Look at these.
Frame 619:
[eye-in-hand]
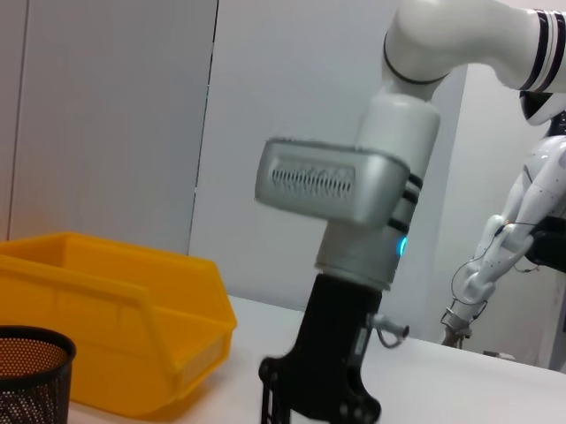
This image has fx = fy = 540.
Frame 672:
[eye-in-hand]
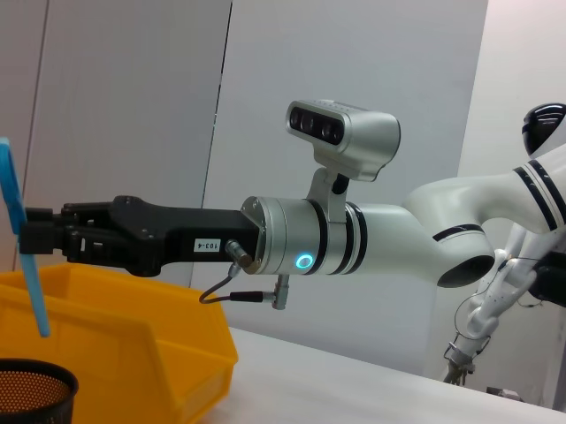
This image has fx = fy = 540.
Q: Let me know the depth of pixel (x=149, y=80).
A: around 71.0 cm
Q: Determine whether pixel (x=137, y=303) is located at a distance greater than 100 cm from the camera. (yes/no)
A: no
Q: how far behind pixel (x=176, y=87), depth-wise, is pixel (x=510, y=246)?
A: around 128.9 cm
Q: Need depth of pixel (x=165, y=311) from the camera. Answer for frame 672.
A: around 57.5 cm
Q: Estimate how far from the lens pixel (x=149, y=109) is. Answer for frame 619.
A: around 74.3 cm
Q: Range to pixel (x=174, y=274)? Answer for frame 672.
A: around 87.5 cm
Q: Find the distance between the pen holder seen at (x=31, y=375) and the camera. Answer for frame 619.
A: around 30.3 cm
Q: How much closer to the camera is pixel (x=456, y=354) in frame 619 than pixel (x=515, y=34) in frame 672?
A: 156.6 cm
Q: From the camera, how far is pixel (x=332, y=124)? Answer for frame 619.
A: around 84.7 cm
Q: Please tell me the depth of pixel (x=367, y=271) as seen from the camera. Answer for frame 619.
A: around 37.2 cm
